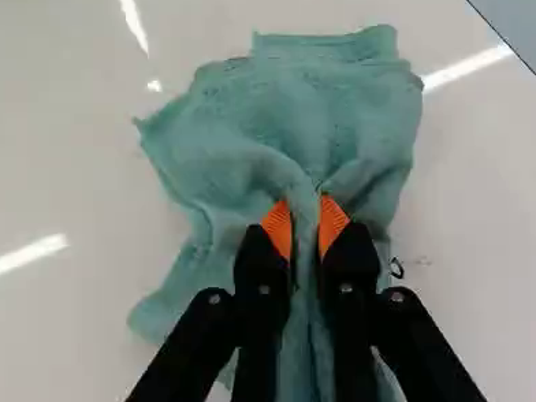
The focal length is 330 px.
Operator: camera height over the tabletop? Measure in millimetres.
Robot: 213
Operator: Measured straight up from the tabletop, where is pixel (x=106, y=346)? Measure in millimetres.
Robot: 0
